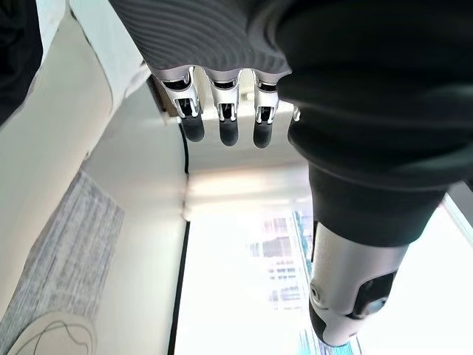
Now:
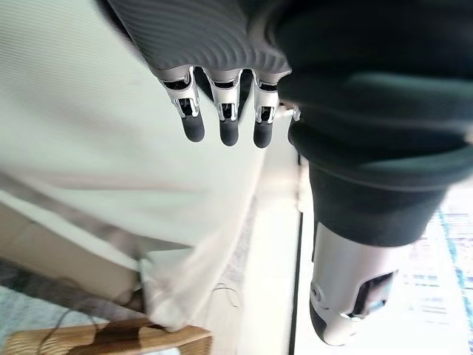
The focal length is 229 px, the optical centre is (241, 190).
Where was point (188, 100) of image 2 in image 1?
on the gripper
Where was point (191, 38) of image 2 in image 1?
on the gripper
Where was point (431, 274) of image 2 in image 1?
[289, 267]
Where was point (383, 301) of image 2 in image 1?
on the gripper
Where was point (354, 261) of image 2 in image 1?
on the gripper
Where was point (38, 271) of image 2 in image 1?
out of view
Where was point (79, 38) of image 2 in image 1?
out of view
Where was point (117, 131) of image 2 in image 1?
out of view
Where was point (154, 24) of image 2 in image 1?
on the gripper
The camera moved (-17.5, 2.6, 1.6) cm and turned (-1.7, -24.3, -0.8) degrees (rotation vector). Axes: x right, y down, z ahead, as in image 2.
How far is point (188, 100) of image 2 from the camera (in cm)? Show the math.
Match in image 1: it moves with the camera, so can't triangulate
Depth ≈ 13.7 cm
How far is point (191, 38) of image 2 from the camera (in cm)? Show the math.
Match in image 1: it moves with the camera, so can't triangulate
Depth ≈ 7.0 cm
